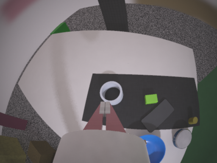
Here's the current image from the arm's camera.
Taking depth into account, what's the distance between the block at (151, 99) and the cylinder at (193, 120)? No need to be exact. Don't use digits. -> twenty-two centimetres
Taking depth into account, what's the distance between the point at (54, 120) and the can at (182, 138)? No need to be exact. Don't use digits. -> sixty-one centimetres
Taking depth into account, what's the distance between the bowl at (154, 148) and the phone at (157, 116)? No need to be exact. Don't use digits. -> thirteen centimetres
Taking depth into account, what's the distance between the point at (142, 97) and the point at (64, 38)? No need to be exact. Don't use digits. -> eighty-six centimetres
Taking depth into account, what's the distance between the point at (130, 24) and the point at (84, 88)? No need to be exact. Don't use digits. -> two hundred forty-seven centimetres
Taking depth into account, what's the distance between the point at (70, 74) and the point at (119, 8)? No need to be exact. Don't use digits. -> one hundred fifty-seven centimetres
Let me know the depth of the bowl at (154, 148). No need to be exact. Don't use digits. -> twenty-six centimetres
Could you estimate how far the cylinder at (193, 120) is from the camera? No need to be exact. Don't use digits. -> twenty-three centimetres
